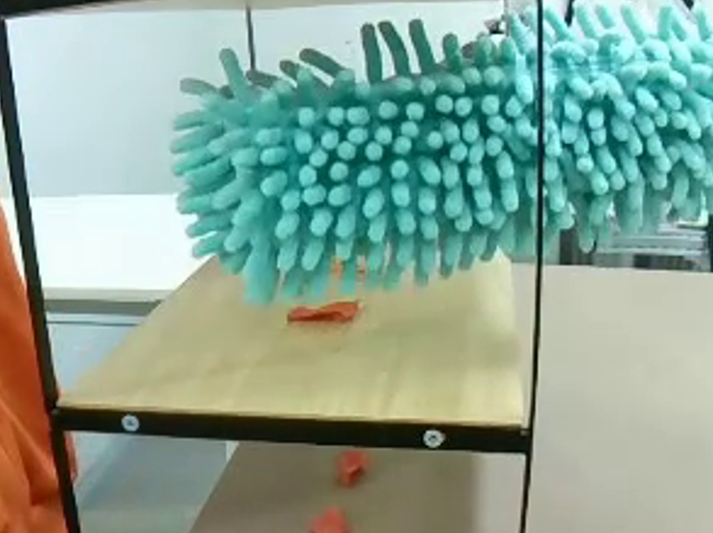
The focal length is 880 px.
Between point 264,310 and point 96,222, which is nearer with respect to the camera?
point 264,310

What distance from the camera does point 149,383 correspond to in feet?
1.24

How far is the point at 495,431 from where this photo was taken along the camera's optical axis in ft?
1.10

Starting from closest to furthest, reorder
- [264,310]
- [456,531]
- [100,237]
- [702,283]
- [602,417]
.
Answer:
1. [264,310]
2. [456,531]
3. [602,417]
4. [702,283]
5. [100,237]

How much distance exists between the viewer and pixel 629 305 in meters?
0.97

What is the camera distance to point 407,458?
0.65m

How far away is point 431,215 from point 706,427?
452 mm

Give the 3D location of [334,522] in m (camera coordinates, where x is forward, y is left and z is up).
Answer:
(0.560, 0.012, -0.167)

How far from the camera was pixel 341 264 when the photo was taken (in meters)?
0.35

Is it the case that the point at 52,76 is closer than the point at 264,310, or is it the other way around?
the point at 264,310

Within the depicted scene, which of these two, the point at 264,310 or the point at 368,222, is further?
the point at 264,310

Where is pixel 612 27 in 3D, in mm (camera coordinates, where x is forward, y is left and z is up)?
(358, -110, 103)

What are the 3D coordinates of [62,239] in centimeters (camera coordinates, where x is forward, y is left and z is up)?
(132.6, 45.9, 4.9)

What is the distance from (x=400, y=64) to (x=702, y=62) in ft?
0.43

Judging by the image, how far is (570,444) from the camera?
2.160ft

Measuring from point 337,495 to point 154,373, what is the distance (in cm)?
24.6

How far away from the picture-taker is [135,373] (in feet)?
1.28

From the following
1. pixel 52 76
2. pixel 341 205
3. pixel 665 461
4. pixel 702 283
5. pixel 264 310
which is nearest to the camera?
pixel 341 205

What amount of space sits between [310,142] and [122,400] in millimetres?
137

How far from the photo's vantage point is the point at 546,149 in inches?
13.23

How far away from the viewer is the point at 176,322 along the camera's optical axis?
0.45m

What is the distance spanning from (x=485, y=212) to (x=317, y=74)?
0.09 meters

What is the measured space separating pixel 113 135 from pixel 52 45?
1.536ft
